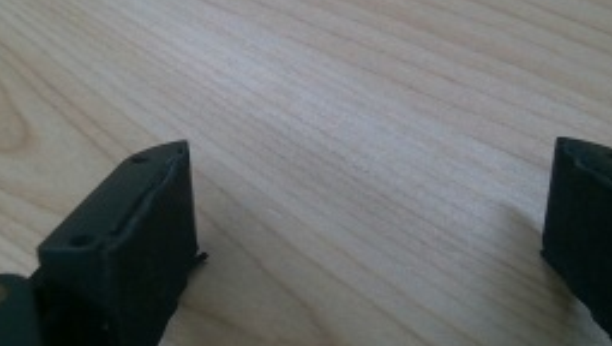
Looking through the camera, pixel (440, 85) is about 124 mm away.
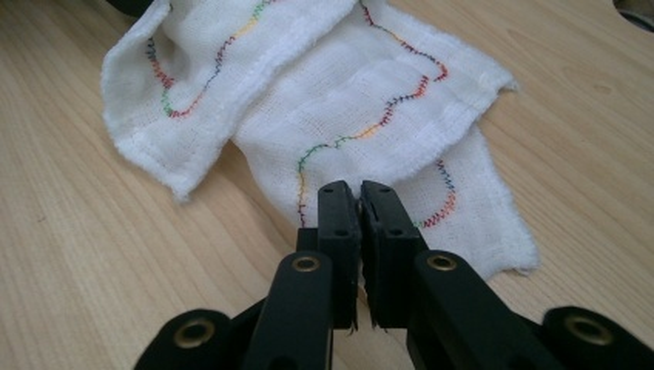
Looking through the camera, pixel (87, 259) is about 124 mm away.
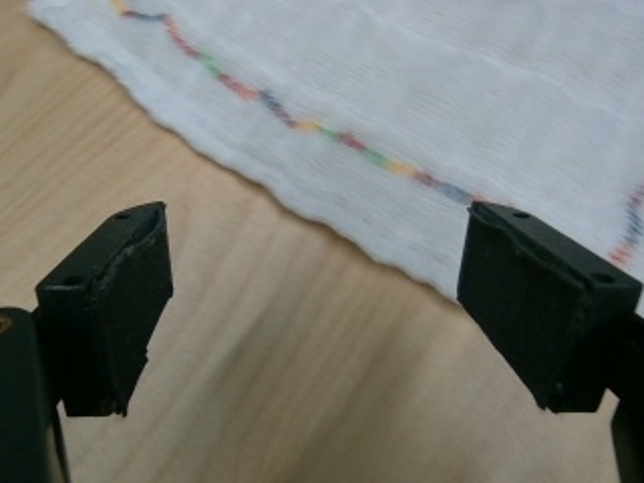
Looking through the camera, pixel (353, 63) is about 172 mm away.
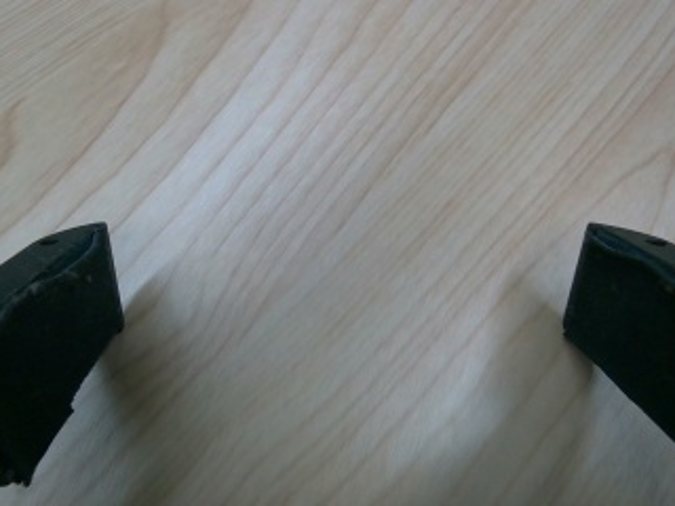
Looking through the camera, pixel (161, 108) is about 113 mm away.
